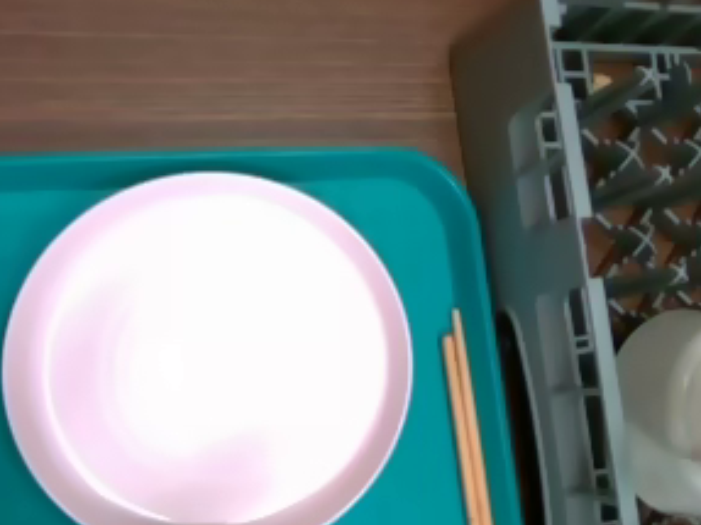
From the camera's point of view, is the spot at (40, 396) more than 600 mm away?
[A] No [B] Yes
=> A
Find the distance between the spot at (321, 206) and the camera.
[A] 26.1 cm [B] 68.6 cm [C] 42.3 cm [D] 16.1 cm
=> C
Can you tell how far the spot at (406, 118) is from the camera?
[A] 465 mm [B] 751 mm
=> A
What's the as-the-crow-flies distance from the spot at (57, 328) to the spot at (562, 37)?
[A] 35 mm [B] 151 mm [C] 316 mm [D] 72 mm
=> C
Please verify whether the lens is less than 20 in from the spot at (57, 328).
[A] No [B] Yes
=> B
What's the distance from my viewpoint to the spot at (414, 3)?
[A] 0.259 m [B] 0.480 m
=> B
